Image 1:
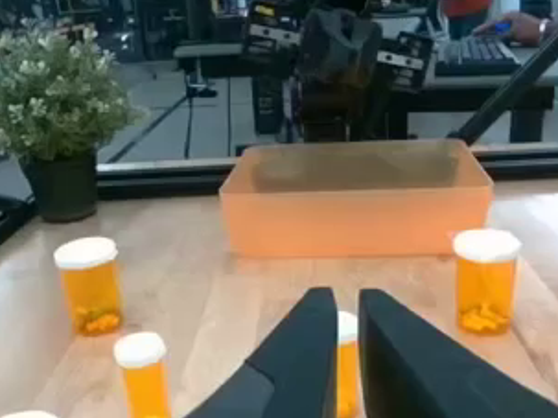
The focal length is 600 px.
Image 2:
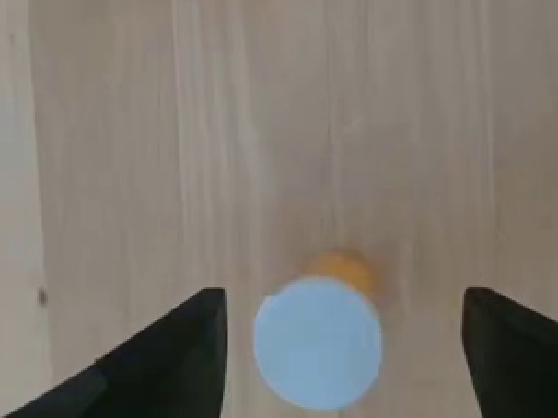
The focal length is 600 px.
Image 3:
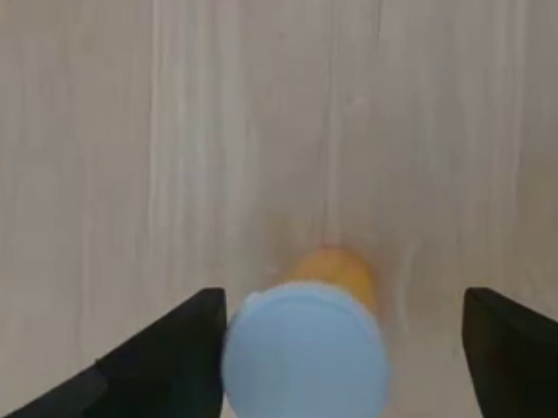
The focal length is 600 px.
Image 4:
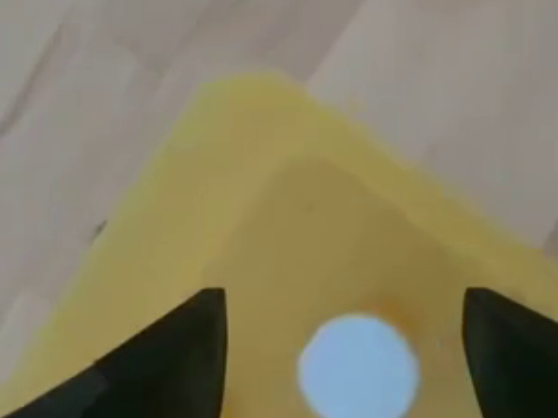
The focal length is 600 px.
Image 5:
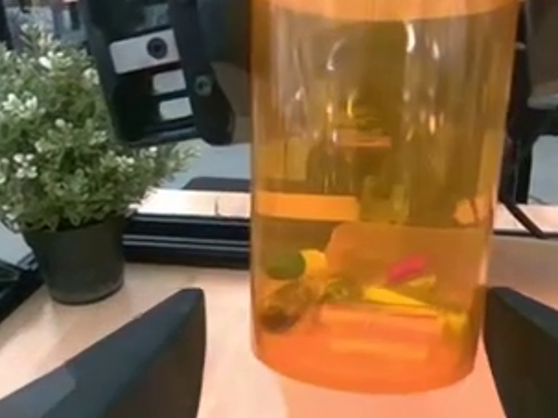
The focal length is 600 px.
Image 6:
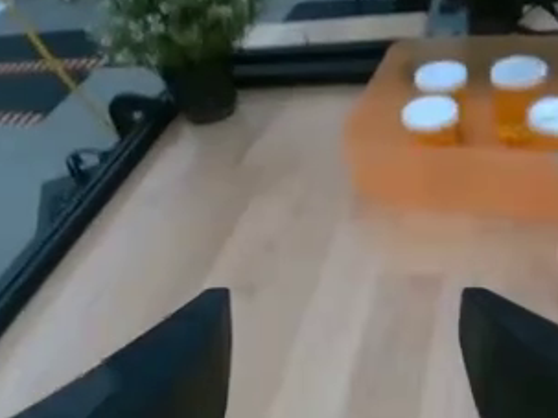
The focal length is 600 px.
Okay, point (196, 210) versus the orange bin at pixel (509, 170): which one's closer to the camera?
The orange bin at pixel (509, 170) is closest.
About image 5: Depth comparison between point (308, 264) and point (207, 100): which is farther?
point (207, 100)
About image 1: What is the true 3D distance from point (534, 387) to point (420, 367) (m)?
Close to 0.336 m.
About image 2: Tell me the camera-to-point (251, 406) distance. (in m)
Roughly 0.185 m from the viewpoint.
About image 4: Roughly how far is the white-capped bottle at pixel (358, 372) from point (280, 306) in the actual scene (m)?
Close to 0.072 m.
